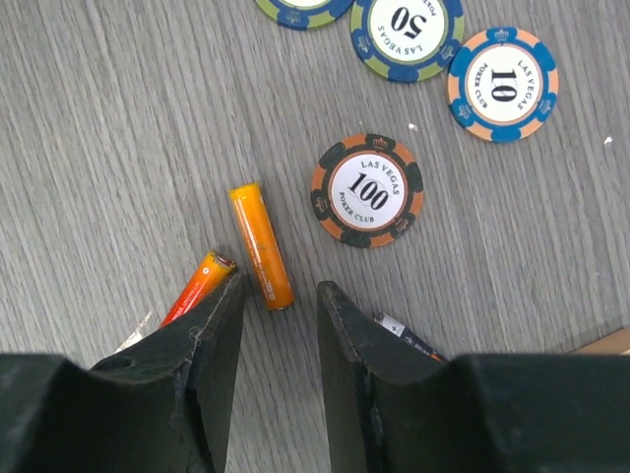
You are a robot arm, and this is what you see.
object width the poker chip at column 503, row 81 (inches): 1.6
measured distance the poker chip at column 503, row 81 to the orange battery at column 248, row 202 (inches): 3.9
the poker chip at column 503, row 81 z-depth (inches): 5.9
